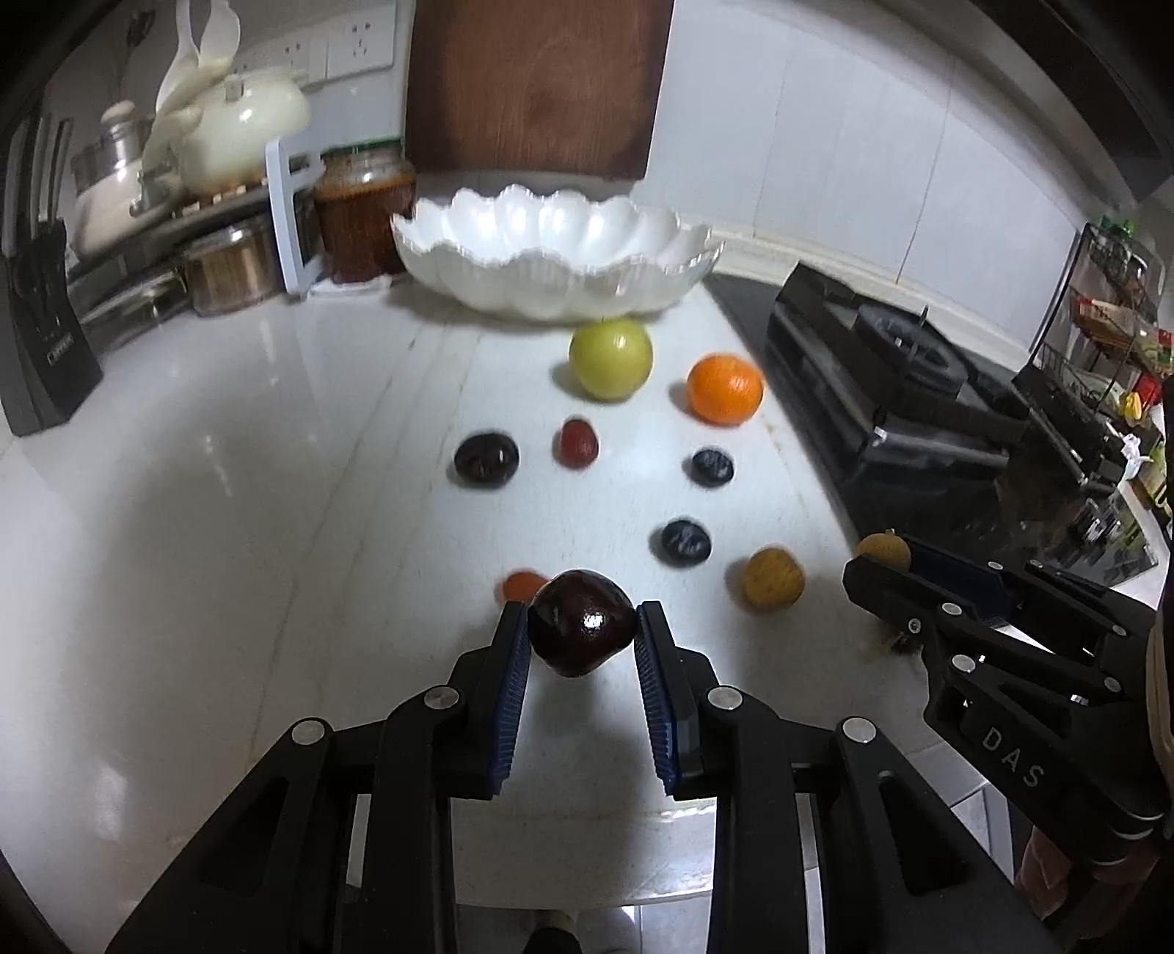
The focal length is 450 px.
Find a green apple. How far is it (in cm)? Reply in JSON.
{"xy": [613, 349], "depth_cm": 23.2}
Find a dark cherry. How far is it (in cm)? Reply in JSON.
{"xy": [580, 617], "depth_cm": 10.9}
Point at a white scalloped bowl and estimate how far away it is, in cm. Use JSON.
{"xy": [564, 269], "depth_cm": 24.7}
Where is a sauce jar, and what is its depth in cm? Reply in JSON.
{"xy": [368, 180], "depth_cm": 29.0}
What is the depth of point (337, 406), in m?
0.239
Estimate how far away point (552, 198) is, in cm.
42.6
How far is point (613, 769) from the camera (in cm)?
12.8
